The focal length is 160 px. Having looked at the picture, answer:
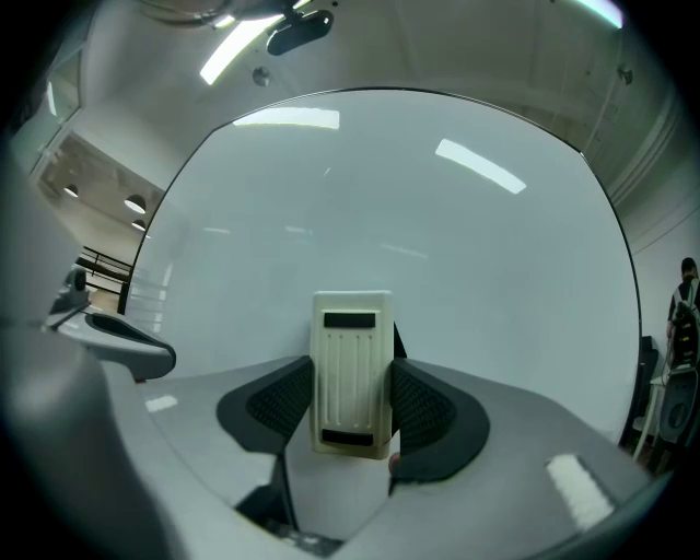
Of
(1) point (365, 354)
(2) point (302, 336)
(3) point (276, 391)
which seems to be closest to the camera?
(3) point (276, 391)

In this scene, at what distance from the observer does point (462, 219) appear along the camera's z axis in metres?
0.144

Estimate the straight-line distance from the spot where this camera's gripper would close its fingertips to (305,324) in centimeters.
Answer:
4.7

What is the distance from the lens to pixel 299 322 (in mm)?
139

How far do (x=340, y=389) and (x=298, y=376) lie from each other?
0.030 m

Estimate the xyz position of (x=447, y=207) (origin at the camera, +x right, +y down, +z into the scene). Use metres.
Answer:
(0.099, -0.072, 0.150)

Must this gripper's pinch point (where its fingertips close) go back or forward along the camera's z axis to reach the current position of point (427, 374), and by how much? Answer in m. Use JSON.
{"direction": "back", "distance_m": 0.042}

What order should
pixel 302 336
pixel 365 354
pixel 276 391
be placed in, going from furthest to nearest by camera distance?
pixel 302 336, pixel 365 354, pixel 276 391

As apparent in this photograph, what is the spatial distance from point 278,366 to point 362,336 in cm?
4.9

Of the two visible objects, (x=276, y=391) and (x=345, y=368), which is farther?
(x=345, y=368)

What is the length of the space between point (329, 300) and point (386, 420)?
85 millimetres

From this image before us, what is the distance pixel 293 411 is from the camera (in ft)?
0.229

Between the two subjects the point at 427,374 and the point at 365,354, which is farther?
the point at 365,354

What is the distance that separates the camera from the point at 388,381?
8.9 cm

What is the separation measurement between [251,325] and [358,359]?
0.373 feet

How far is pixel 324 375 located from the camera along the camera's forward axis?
3.66 inches

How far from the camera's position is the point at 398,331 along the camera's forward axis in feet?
0.418

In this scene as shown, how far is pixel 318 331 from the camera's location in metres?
0.098

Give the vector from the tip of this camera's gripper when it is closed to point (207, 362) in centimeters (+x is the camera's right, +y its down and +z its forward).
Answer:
(-15.4, 4.3, 3.0)

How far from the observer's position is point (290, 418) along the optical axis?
6.5 cm

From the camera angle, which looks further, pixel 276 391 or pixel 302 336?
pixel 302 336

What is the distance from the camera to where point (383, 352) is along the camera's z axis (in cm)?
8.9

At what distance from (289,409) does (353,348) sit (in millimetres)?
48

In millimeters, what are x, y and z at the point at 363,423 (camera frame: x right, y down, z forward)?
(8, 93, 83)

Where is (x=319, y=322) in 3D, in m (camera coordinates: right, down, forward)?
(-0.020, 0.028, 0.099)

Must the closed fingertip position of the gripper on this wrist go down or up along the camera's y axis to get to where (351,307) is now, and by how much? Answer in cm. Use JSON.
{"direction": "up", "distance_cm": 3.4}
